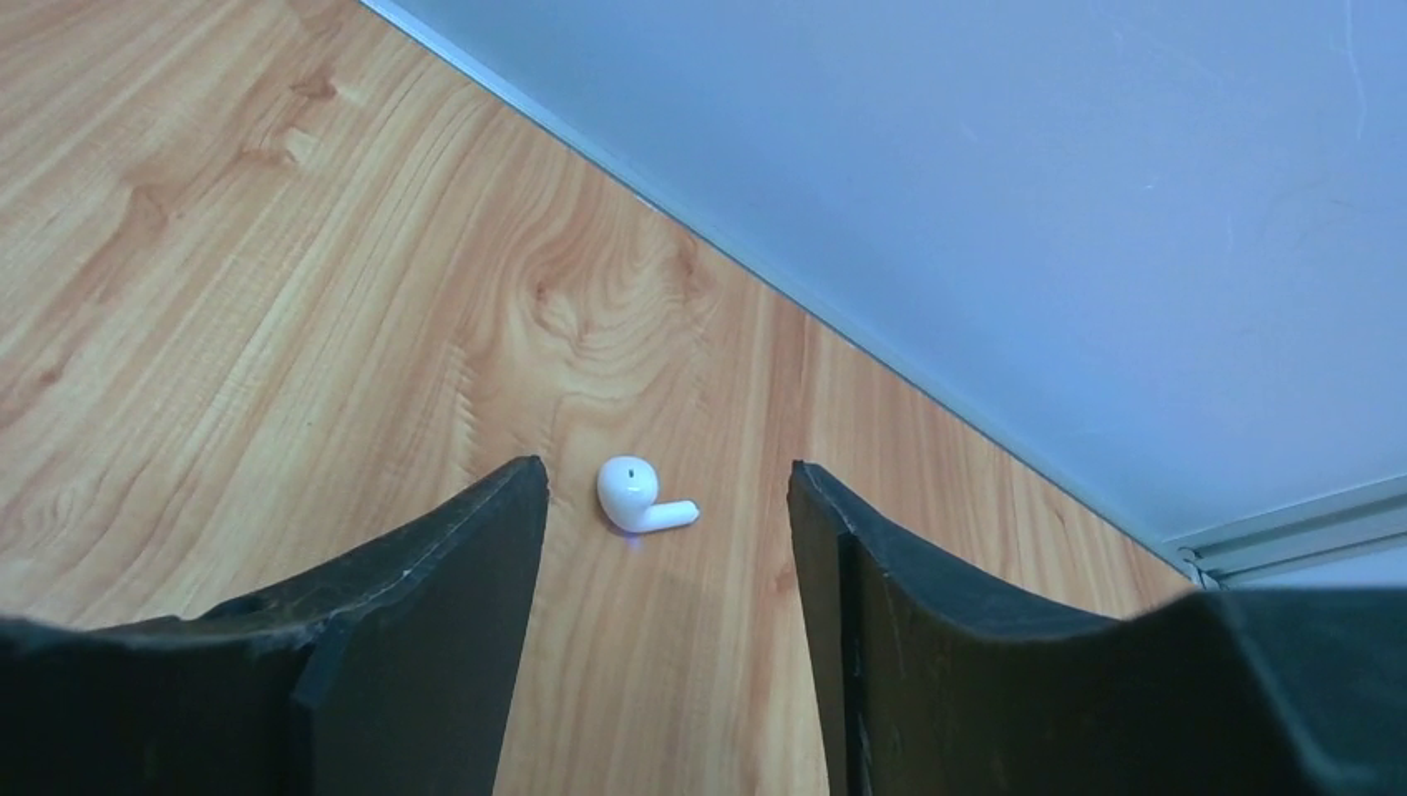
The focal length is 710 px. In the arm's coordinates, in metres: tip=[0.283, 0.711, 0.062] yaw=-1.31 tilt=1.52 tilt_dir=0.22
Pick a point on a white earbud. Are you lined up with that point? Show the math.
White earbud: at (628, 481)
Going straight down, the gripper lands at: (575, 537)
Gap right in the image ≈ 0.007 m
Gap up in the image ≈ 0.013 m
Image right, in the arm's axes = (cos(yaw), sin(yaw)) = (cos(-1.31), sin(-1.31)) = (0.258, -0.966)
Image up, in the arm's axes = (-sin(yaw), cos(yaw)) = (0.966, 0.258)
Move = gap right * image right + gap up * image up = 0.007 * (0.258, -0.966) + 0.013 * (0.966, 0.258) = (0.014, -0.003) m
Target = tip + move = (0.283, 0.711) + (0.014, -0.003) = (0.297, 0.708) m
Distance to move = sqrt(0.014^2 + (-0.003)^2) = 0.014 m
Lined up (within 0.02 m)? 0.014 < 0.02, so yes
